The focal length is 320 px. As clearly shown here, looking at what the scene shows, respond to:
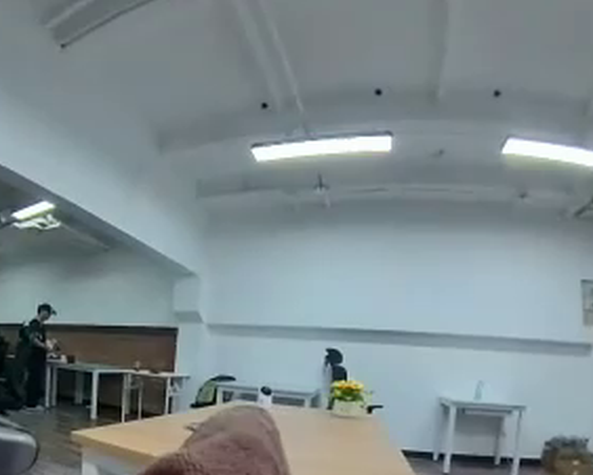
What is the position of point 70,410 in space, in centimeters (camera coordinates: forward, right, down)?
(344.7, -335.1, 235.9)

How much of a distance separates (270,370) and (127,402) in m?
2.196

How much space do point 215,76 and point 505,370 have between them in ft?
13.945

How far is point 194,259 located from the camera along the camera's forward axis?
4.004 m

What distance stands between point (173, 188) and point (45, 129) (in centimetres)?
171.4

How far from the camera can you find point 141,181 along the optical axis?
3.161 meters

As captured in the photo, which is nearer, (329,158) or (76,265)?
(329,158)

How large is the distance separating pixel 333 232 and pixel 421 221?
42.41 inches

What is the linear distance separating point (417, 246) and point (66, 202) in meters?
3.668

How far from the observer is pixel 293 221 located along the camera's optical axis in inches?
168.36

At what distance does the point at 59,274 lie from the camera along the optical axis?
193.47 inches

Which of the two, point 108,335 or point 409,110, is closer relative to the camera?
point 409,110

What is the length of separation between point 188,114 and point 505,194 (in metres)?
3.551

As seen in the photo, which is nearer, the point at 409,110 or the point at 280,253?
the point at 409,110

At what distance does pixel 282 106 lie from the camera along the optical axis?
322.2 cm

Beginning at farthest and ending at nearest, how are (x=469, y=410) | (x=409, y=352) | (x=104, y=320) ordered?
(x=104, y=320), (x=409, y=352), (x=469, y=410)

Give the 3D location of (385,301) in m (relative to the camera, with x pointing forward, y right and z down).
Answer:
(3.701, 1.060, 0.709)

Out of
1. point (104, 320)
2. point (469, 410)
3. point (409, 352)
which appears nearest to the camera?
point (469, 410)

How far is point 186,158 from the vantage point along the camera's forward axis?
3.756m

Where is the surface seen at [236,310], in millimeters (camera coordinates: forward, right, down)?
(3987, -765, 912)

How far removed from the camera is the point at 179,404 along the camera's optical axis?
11.647 feet

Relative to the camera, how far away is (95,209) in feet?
8.257

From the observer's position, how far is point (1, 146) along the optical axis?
5.597 ft
